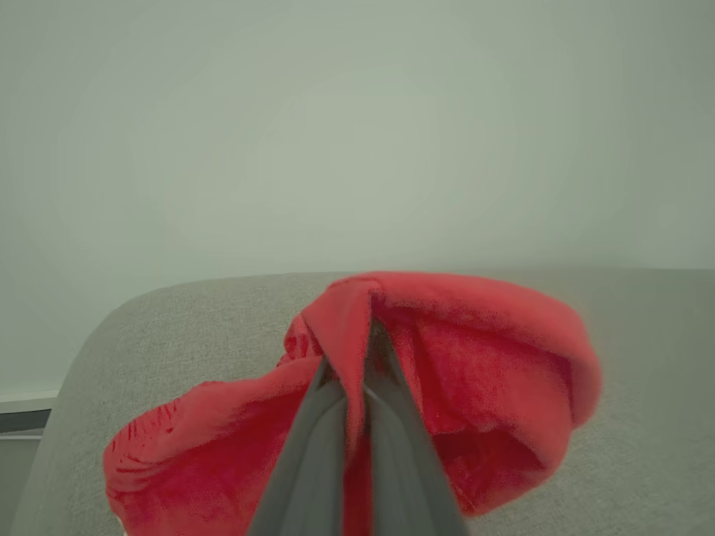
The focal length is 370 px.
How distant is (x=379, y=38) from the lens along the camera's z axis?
16.56 inches

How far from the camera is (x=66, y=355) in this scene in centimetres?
51.0

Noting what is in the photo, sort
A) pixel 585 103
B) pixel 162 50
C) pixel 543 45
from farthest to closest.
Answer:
pixel 585 103, pixel 543 45, pixel 162 50

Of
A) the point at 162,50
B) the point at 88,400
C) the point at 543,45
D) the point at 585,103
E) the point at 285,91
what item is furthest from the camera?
the point at 585,103

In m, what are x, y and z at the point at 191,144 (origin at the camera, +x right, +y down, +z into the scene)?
(-0.187, -0.139, 0.420)

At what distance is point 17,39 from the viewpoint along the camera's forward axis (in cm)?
32.5

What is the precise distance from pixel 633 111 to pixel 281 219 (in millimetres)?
536

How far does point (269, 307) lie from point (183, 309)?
66 mm

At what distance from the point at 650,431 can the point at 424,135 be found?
1.347 feet

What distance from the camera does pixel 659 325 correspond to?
30.4 cm

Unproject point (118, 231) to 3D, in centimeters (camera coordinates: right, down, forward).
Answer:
(-29.3, -4.4, 44.5)

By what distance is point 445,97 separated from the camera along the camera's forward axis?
480 millimetres

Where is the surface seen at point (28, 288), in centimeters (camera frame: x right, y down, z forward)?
(-41.5, 2.5, 44.5)

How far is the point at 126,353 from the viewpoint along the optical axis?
243 mm

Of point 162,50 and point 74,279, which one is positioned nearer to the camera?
point 162,50

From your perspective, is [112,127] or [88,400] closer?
[88,400]

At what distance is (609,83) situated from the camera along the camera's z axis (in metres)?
0.525

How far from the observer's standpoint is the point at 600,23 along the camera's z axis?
0.477 m

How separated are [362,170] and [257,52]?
18.1cm

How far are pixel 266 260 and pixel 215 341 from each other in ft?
0.966

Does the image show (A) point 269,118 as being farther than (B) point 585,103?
No

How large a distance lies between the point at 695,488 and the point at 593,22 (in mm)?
534

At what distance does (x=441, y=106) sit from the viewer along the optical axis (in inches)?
19.10
